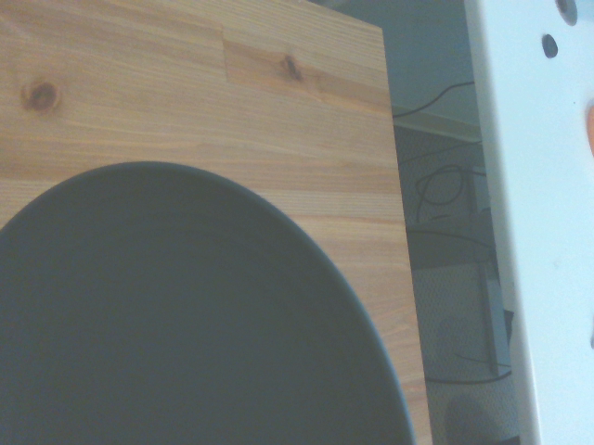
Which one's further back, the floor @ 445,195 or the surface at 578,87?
the floor @ 445,195

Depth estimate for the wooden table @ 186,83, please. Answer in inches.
roughly 14.8 inches

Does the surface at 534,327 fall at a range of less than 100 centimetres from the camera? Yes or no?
yes

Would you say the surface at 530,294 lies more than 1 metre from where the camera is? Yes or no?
no

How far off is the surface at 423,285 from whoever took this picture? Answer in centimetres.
roughly 170.7 centimetres

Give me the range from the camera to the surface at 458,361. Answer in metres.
roughly 1.754 metres

